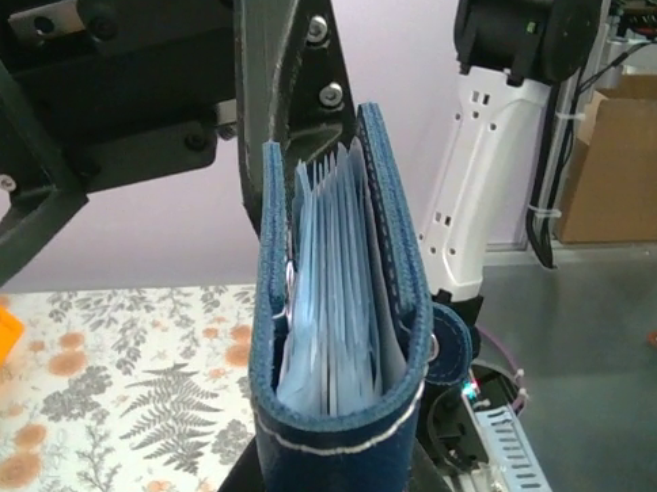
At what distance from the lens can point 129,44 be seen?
17.4 centimetres

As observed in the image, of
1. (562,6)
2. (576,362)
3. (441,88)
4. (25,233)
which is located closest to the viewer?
(25,233)

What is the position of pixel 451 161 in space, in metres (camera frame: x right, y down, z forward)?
(0.104, -0.071, 0.500)

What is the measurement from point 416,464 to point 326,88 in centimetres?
12.4

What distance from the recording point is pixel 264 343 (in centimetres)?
6.1

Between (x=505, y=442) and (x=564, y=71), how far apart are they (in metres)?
0.348

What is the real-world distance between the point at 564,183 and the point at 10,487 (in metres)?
0.767

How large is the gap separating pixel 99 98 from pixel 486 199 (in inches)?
14.42

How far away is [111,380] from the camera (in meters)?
0.631

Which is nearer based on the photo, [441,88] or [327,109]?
[327,109]

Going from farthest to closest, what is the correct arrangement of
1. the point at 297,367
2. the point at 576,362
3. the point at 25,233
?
1. the point at 576,362
2. the point at 25,233
3. the point at 297,367

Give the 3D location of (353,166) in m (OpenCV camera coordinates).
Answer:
(0.004, -0.013, 0.093)

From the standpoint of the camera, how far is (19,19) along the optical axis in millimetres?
177

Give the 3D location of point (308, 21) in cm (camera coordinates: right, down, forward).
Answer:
(-0.5, -5.7, 15.1)

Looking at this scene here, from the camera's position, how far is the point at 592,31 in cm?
44.8

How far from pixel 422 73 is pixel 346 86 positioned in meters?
0.621

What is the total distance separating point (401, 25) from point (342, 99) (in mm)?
600

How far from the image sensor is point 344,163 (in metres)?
0.094

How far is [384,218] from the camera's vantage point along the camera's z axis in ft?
0.250

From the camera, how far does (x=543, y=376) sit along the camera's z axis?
657 millimetres

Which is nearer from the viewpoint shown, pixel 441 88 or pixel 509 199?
pixel 441 88

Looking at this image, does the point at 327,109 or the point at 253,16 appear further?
the point at 327,109

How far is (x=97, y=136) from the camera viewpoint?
19.9 centimetres
